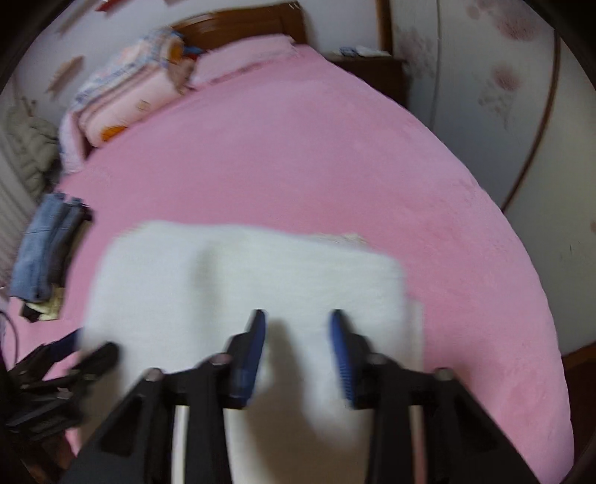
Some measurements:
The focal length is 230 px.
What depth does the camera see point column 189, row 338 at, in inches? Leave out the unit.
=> 5.2
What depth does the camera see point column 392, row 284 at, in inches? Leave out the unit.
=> 5.4
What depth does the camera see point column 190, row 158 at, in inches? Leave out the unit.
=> 14.1
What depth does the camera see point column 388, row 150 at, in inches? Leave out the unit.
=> 10.4
